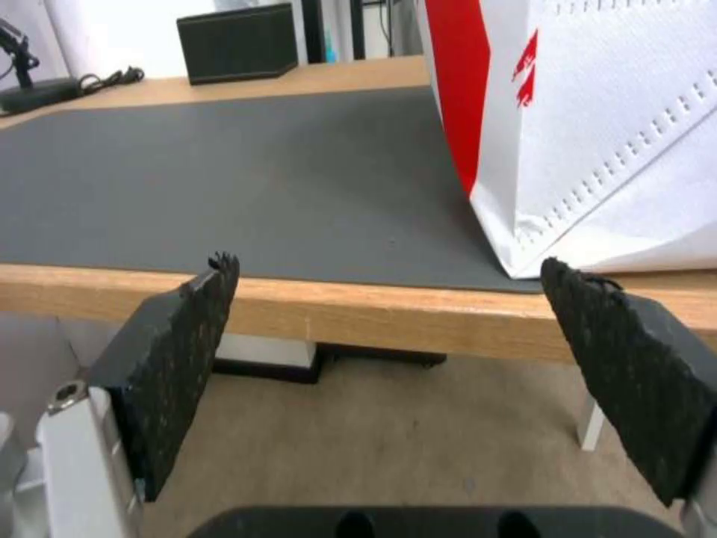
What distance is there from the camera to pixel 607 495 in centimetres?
90.8

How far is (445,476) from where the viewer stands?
98.9 centimetres

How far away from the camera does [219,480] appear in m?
1.060

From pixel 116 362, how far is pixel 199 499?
3.734 feet

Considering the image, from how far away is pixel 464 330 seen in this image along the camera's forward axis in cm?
21.9

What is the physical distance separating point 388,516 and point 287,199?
0.290m

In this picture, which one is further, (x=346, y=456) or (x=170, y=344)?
(x=346, y=456)

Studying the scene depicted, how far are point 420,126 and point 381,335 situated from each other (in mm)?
249

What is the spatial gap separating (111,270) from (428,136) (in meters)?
0.312

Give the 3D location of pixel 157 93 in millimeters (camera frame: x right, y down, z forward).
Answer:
(-410, -270, 737)

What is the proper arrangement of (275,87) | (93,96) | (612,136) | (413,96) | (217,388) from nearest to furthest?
(612,136), (413,96), (275,87), (93,96), (217,388)

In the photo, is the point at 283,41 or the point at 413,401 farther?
the point at 413,401

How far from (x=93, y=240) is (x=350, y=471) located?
873 millimetres

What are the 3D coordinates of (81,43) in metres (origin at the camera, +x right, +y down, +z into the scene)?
(-0.701, -0.429, 0.910)

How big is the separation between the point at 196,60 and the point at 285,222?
0.601m

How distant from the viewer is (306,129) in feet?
1.498

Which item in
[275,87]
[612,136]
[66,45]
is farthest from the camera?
[66,45]

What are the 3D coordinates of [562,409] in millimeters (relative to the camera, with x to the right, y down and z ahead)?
(619, 317, 1099)

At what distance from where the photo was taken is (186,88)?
0.749 m

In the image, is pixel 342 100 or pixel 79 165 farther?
pixel 342 100

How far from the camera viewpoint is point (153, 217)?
0.324 meters

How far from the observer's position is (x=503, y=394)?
3.773 ft

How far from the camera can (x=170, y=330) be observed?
87 mm
